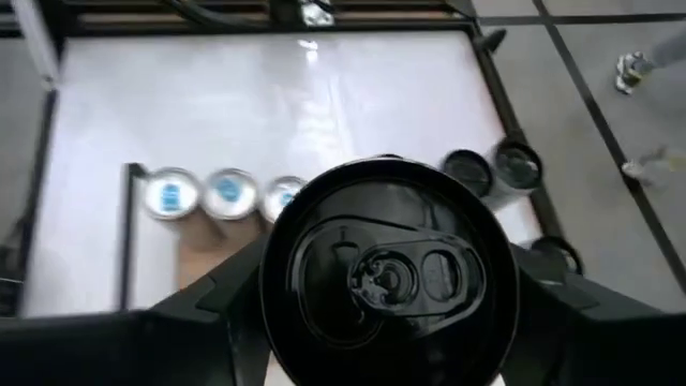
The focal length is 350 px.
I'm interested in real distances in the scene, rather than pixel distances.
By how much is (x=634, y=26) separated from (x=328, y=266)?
2902 millimetres

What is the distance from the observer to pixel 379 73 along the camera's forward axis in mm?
636

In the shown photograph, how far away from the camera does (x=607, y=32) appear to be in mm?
2049

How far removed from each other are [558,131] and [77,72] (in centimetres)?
187.8

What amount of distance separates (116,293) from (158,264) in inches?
2.28

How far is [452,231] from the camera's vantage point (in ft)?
0.27

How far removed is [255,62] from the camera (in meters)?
0.61

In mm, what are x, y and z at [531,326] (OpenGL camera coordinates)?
(38, -27, -69)

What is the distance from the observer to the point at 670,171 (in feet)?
5.42

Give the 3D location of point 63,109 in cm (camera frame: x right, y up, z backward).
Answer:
(-42.2, 12.7, -52.2)

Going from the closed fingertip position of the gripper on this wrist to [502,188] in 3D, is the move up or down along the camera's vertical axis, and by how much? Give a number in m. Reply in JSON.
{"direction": "up", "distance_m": 0.024}

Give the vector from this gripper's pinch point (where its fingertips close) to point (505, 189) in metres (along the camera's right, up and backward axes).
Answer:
(0.154, 0.023, -0.236)

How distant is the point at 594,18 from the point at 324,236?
2735mm

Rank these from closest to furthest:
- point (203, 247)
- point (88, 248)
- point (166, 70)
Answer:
point (203, 247)
point (88, 248)
point (166, 70)

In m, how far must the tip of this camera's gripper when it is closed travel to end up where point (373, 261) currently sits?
0.03

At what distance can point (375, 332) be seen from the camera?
74 mm

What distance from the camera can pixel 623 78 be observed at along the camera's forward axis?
74.82 inches

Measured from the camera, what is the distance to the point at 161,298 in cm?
44.1

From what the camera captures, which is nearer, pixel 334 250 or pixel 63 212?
pixel 334 250

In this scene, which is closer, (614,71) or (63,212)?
(63,212)

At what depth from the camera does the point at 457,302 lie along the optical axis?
0.245 ft

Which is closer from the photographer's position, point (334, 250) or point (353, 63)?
point (334, 250)

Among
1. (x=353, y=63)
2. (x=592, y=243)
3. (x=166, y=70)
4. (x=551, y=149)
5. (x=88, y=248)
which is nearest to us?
(x=88, y=248)

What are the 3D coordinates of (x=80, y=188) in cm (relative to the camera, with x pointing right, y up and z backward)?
(-36.4, 0.7, -48.1)

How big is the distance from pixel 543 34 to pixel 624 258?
1288mm

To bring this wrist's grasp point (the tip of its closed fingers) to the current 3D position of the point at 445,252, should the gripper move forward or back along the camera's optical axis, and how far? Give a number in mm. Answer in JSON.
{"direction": "back", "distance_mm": 31}

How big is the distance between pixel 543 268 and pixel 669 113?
250.2cm
